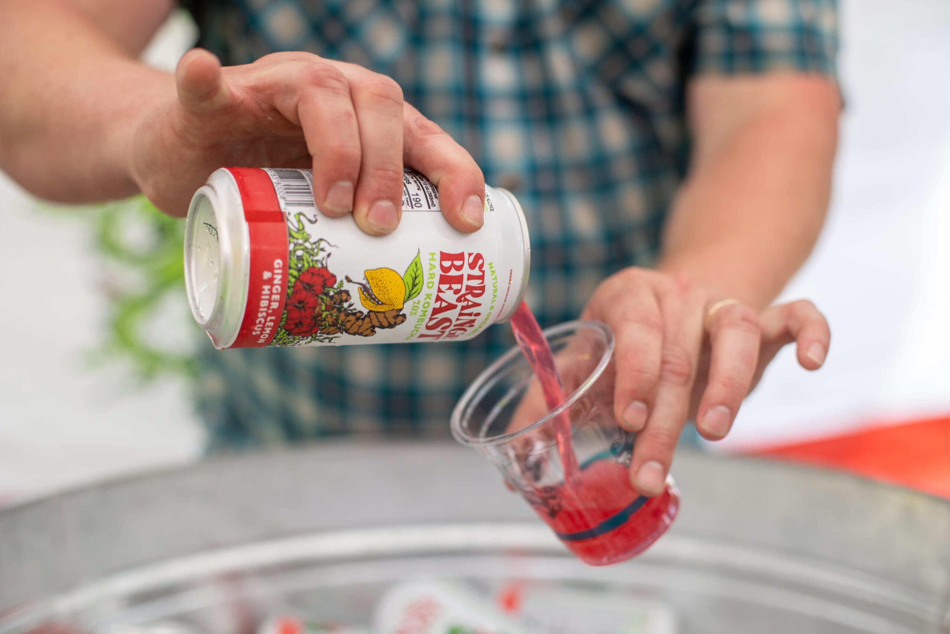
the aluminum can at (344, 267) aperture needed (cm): 5.9
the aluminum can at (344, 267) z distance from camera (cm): 42.0
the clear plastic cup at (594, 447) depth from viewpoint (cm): 51.2
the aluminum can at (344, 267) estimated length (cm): 11.4
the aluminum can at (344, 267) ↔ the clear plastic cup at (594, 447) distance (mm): 146
